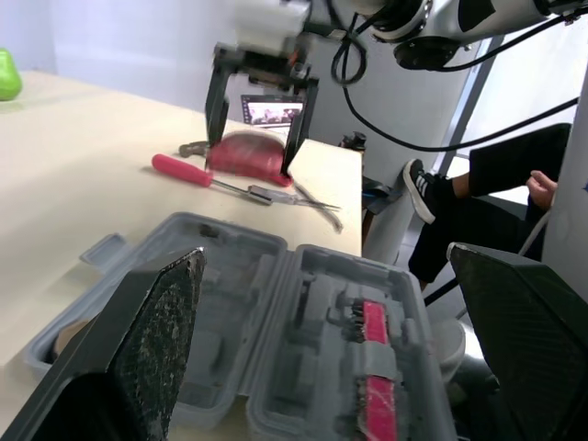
**For my depth test, please say which of the spot at pixel (240, 354) and the spot at pixel (398, 42) is the farther object.**
The spot at pixel (398, 42)

**For my depth test, please say which of the spot at pixel (567, 316) and the spot at pixel (234, 379) is the farther object.**
The spot at pixel (234, 379)

**For my depth test, please say which of the spot at pixel (421, 30) and the spot at pixel (333, 312) is the farther object.**
The spot at pixel (421, 30)

**Report the depth value at the spot at pixel (445, 401). Measure in inches. Round it.**
8 inches

**What's the spatial distance between the spot at pixel (398, 42) and the spot at pixel (567, 316) in inches? Round it.**
14 inches

**Could you work out the distance between the spot at pixel (445, 401) and the spot at pixel (234, 379) in inches? Round it.**
5 inches

